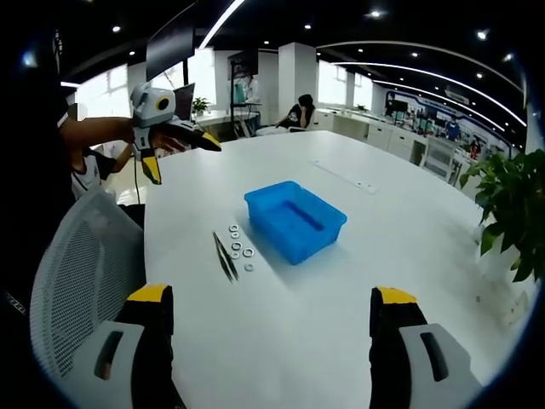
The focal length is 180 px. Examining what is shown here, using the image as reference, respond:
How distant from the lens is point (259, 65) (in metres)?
3.596

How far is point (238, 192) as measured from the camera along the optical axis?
1.520 feet

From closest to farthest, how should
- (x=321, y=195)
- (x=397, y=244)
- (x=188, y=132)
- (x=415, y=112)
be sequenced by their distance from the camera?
(x=188, y=132) < (x=397, y=244) < (x=321, y=195) < (x=415, y=112)

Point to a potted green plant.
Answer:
(514, 200)

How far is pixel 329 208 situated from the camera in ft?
1.052

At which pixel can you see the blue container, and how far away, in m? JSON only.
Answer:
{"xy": [294, 219], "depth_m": 0.369}

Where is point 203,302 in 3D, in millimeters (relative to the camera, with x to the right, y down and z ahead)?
(-99, 132, 216)

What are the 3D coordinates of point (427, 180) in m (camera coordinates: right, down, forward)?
(0.705, -0.129, 0.595)

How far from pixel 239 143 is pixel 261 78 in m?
4.229

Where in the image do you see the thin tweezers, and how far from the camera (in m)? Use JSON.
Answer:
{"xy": [224, 255], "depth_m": 0.290}

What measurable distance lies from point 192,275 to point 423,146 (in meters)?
2.937

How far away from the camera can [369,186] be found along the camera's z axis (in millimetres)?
507

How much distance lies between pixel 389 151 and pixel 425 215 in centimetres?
225.5

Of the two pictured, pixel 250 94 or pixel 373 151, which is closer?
pixel 373 151

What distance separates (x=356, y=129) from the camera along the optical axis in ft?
9.534

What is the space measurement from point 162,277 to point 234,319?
0.468 feet

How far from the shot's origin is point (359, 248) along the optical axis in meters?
0.303

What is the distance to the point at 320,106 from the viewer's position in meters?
4.514

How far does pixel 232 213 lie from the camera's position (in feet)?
1.274

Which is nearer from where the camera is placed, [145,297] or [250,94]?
[145,297]
